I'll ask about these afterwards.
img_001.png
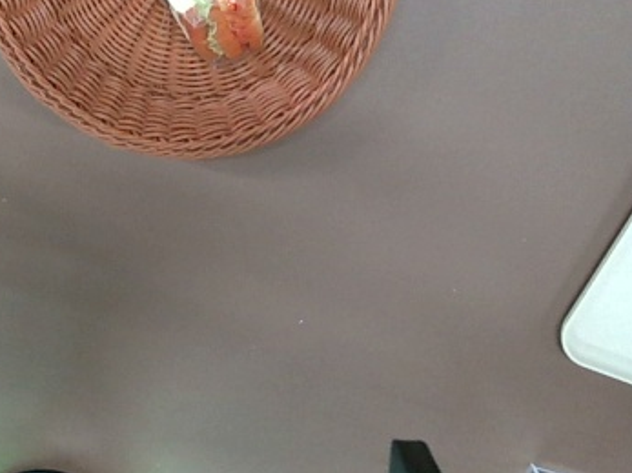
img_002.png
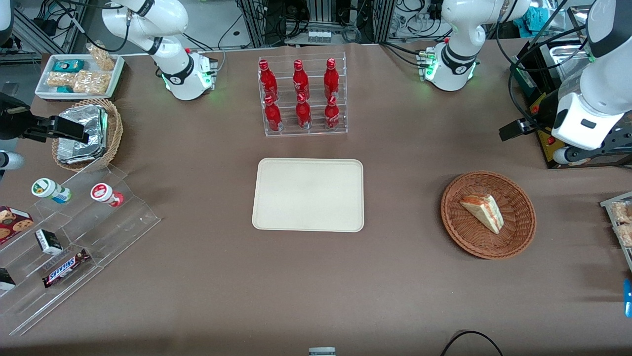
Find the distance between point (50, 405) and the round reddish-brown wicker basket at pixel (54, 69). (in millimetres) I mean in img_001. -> 332
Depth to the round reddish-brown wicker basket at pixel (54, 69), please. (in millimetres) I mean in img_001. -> 492
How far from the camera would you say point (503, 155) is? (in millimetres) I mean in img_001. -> 568
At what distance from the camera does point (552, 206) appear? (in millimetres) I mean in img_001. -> 586
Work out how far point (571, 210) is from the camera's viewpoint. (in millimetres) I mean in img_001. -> 588
